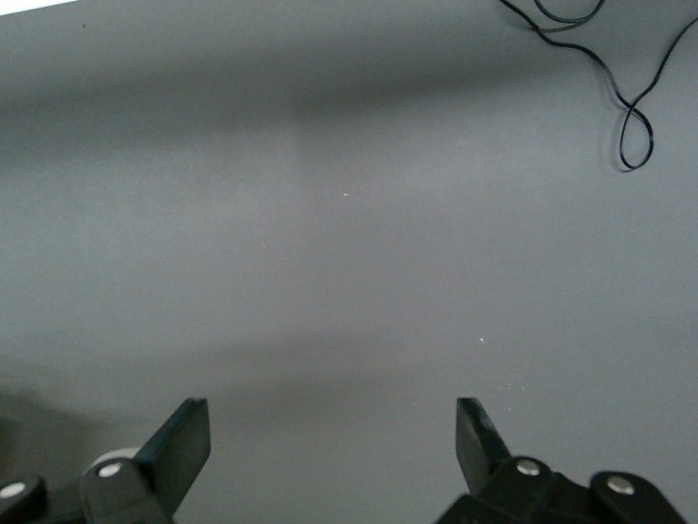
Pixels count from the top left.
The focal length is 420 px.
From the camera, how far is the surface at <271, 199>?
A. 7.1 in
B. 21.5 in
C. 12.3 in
B. 21.5 in
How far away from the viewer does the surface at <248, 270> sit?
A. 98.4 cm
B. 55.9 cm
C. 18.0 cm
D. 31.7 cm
B. 55.9 cm
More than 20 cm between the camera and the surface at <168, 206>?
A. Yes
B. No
A. Yes
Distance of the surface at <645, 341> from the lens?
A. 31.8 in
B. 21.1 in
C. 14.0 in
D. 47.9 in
B. 21.1 in
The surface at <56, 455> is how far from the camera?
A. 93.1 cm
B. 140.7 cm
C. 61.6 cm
C. 61.6 cm
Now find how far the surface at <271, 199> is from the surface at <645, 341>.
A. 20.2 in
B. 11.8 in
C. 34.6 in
A. 20.2 in
